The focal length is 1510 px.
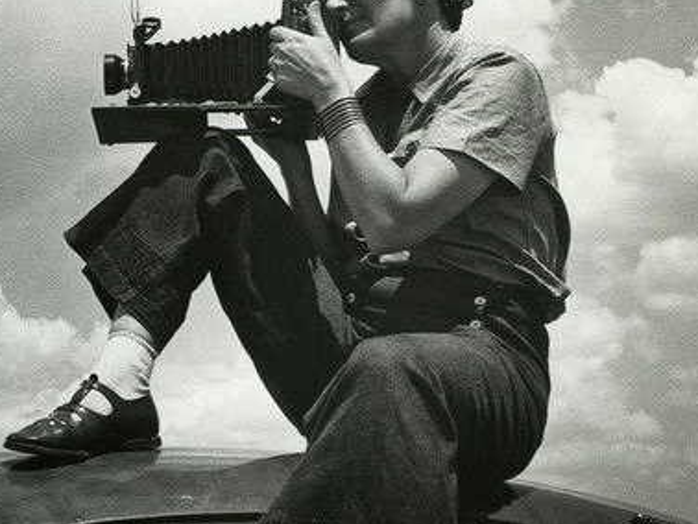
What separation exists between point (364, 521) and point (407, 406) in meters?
0.21

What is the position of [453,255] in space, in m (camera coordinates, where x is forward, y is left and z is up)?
(2.95, -0.20, 0.01)

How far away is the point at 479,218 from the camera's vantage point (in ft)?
9.70

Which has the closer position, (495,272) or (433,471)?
(433,471)

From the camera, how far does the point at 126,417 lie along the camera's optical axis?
9.27 feet

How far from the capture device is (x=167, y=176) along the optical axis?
2.91 m

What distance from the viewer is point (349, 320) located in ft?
10.1

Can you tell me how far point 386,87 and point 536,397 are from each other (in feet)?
2.76

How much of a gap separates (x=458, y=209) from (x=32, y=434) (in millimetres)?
890

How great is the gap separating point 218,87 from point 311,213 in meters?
0.33

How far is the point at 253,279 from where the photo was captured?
2.96 meters

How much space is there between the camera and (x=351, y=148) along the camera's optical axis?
2796 mm

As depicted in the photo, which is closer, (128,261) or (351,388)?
(351,388)

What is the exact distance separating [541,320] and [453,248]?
250 millimetres

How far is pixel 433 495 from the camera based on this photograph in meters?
2.38

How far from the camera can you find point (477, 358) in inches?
105

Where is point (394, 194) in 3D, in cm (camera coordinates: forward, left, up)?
(276, -8, 12)

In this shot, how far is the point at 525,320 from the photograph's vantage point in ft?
9.66

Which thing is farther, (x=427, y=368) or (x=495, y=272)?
(x=495, y=272)

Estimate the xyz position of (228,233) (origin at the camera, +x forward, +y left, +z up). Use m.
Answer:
(2.91, 0.23, 0.06)

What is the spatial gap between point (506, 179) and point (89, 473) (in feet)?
3.15
